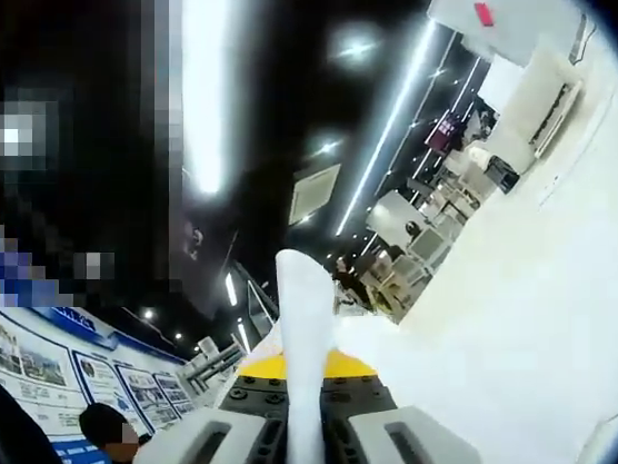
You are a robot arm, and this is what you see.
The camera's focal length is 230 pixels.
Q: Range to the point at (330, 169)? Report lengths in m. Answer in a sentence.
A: I'd estimate 3.360 meters.
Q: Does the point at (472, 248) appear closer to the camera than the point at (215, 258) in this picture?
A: yes
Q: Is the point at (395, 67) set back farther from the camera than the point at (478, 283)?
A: yes
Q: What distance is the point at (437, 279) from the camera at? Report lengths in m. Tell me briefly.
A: Roughly 0.596 meters.
